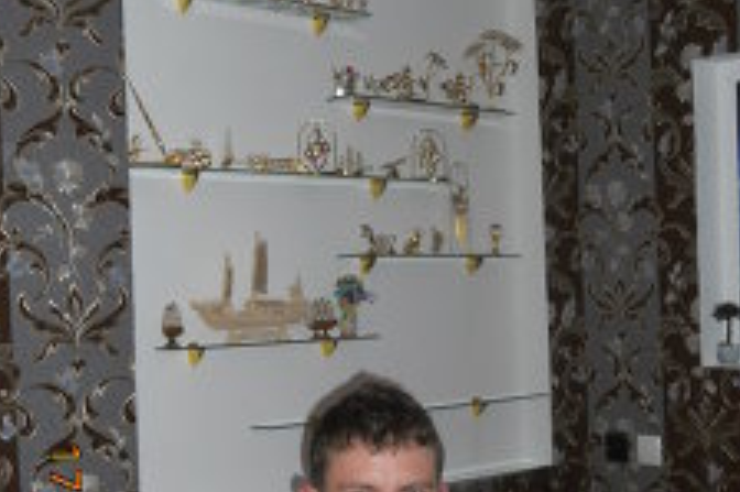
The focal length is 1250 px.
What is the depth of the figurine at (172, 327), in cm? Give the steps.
Edges: (172, 301), (172, 348)
Physical size ≈ 10.2 cm
Size in the image = 348 - 301 = 47 px
Distance from the camera = focal length × physical size / size in the image = 1250 × 10.2 / 47 = 271.3 cm
